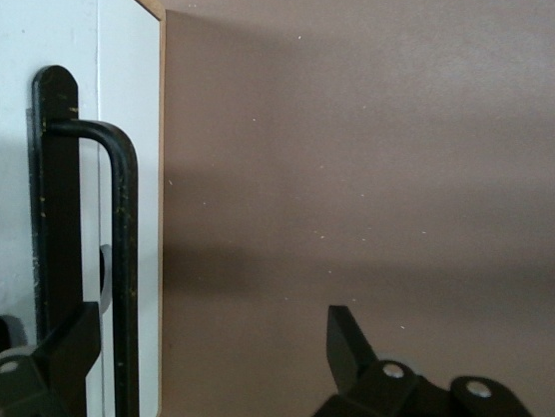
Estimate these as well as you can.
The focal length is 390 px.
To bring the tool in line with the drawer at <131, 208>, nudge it left.
